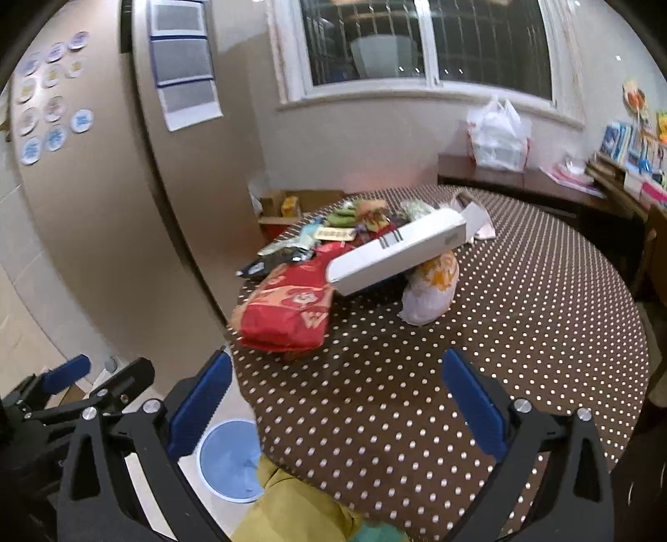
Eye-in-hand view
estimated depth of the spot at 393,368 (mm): 191
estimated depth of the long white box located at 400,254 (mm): 151
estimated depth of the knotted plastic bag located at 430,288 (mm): 190
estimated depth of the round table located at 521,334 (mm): 190
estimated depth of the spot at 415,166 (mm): 1149
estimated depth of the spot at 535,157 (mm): 847
